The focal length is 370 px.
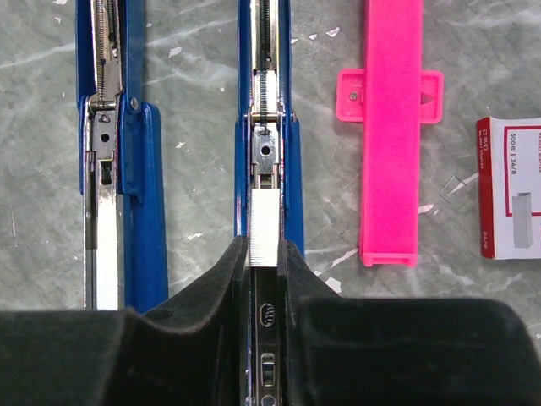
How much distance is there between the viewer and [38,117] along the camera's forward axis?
194mm

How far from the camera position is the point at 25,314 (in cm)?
3.5

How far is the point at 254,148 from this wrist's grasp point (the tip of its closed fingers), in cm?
4.4

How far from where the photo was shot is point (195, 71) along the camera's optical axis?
0.623ft

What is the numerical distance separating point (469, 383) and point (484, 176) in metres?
0.173

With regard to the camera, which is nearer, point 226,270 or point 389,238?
point 226,270

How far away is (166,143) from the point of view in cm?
19.0

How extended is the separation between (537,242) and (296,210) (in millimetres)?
114

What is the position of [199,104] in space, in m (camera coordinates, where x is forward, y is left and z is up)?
(0.189, 0.036, 0.051)

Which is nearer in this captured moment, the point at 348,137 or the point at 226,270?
the point at 226,270

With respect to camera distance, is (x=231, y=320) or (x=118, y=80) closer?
(x=231, y=320)

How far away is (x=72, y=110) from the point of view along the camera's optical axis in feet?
0.634

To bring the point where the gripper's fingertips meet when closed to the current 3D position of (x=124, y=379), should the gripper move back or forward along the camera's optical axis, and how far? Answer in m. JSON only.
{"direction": "back", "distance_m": 0.108}

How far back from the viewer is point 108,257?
163mm

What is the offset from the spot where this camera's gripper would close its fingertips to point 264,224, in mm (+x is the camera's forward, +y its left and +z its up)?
(1, 2, 9)

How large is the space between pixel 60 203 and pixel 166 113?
0.237 ft

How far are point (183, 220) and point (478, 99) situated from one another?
0.161 metres

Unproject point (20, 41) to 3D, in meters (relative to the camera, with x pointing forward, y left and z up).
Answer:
(0.196, 0.132, 0.086)

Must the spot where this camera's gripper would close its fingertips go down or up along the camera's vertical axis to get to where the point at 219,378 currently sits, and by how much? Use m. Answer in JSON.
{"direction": "down", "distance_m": 0.020}

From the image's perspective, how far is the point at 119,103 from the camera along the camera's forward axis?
16.4 cm

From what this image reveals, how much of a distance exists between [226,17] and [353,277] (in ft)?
0.486

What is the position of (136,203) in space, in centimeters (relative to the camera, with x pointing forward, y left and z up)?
(17.8, 6.4, 0.0)

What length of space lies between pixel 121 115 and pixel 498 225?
180 millimetres

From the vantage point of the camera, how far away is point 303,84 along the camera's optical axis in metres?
0.186

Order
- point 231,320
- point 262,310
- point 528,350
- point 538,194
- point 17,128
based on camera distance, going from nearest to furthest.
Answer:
point 528,350
point 231,320
point 262,310
point 538,194
point 17,128

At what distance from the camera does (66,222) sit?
7.56 inches

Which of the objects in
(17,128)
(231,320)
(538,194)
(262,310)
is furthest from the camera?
(17,128)
